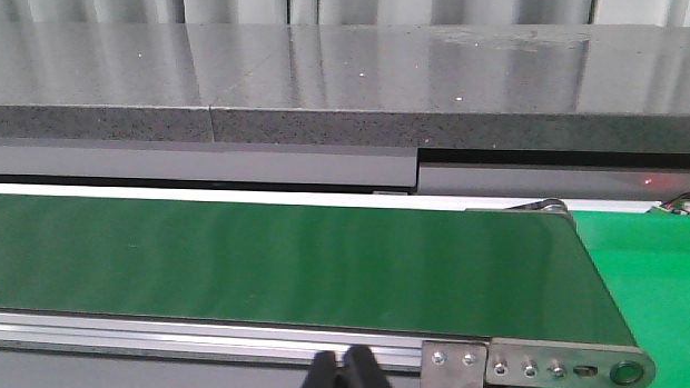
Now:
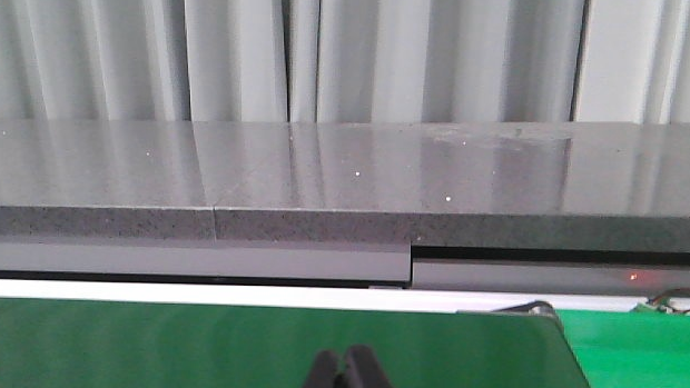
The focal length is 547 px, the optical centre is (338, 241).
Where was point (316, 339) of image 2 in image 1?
[320, 235]
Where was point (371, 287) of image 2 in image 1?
[375, 192]
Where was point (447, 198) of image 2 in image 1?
[458, 98]
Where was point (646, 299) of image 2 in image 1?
[659, 203]
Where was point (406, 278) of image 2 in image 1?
[412, 183]
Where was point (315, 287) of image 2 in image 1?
[318, 193]
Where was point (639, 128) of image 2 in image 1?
[661, 30]
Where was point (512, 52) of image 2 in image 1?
out of view
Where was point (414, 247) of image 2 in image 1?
[421, 150]
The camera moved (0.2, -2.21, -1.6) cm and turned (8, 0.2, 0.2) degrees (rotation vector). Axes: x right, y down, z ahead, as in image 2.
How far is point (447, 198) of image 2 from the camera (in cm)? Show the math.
In image 1: (458, 98)
Lens distortion: small
Corrected for the turn = (458, 98) rotated by (-8, -0.2, -0.2) degrees = (453, 177)
Shift in y = 177 - 198 = -21 px
Pixels from centre = 177 - 241 = -64 px
Depth = (focal length * move down - pixels from centre * move ahead) / shift = (547 * (-2.21) - (-64) * (-1.6)) / (-21) = (-1208.87 - 102.4) / (-21) = -1311.27 / (-21) = 62.4 cm
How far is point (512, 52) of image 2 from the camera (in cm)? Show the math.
In image 1: out of view, so can't triangulate
Depth ≈ 107.0 cm
